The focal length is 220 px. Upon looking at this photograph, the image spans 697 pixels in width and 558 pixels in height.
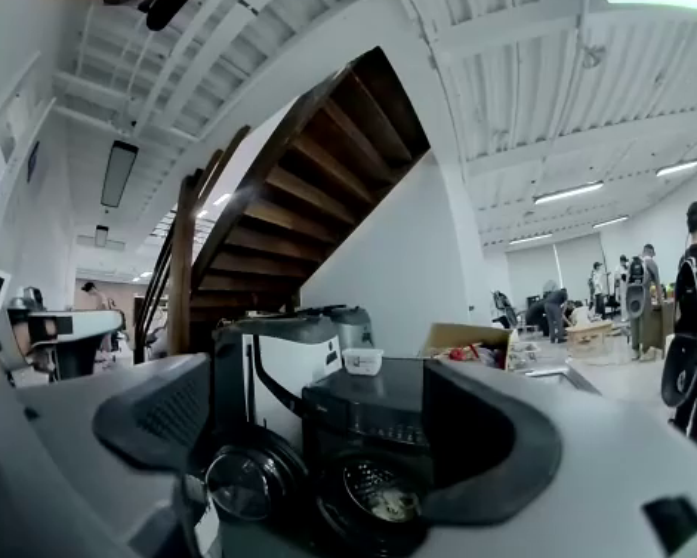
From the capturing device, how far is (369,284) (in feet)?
7.24

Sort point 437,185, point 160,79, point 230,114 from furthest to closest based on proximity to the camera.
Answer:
point 437,185 → point 230,114 → point 160,79

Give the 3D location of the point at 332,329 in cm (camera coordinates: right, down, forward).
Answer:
(-9.0, 29.1, 127.5)

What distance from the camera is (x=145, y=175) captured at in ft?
5.38

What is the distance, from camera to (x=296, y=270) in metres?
2.35

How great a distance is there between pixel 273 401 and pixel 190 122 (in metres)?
2.03

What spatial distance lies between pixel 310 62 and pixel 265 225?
1195 millimetres

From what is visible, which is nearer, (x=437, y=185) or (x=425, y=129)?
(x=425, y=129)

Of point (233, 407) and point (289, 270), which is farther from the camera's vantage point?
point (289, 270)

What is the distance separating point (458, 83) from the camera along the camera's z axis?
1.21 meters

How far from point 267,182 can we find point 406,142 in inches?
54.21

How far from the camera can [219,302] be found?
196.8 cm

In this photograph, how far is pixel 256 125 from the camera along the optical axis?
1197mm

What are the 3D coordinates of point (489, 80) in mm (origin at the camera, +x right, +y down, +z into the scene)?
(1107, -1400, 1160)

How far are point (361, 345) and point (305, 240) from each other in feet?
3.65

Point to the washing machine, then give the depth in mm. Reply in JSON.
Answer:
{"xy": [388, 434], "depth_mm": 585}

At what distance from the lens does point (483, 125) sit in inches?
65.13

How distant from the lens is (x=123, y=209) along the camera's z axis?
211.8 centimetres
